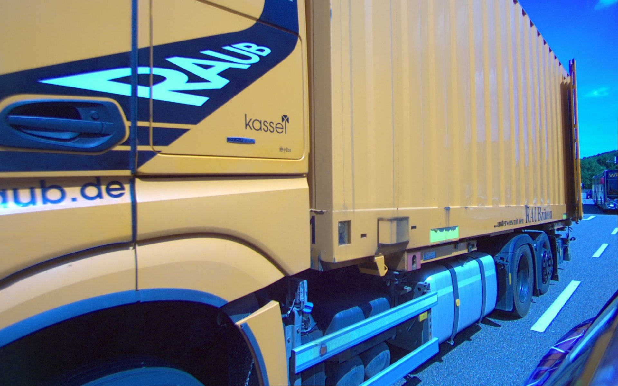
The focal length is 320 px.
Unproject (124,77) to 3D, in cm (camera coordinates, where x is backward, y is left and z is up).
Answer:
(-122, 69, 41)

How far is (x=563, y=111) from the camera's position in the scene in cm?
585

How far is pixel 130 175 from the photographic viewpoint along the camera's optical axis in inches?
49.1

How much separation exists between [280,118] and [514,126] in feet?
10.8

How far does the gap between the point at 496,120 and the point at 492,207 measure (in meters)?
0.90

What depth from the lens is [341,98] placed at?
1780 millimetres

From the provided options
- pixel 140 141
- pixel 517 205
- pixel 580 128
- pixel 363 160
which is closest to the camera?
pixel 140 141

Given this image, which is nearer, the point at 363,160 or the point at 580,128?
the point at 363,160

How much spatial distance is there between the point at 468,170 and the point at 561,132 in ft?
14.1

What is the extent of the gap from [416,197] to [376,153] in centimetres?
41

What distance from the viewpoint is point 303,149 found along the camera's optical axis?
199 centimetres

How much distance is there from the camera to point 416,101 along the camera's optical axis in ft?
7.57

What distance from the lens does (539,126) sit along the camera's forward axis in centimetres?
452

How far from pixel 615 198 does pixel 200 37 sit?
96.6ft

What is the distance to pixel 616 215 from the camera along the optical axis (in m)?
19.5

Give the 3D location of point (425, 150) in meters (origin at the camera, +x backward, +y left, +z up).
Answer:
(-2.39, -0.90, 0.28)

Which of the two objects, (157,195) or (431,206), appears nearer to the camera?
(157,195)

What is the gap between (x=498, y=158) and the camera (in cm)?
336

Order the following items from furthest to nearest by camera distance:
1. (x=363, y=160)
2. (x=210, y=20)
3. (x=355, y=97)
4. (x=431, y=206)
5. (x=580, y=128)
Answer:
(x=580, y=128) > (x=431, y=206) > (x=363, y=160) > (x=355, y=97) > (x=210, y=20)

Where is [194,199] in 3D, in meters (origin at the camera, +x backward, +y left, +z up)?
(-1.50, 0.52, -0.04)

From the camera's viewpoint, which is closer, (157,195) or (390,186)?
(157,195)

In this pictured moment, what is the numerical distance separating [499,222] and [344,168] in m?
2.14

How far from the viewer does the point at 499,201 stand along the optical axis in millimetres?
3363
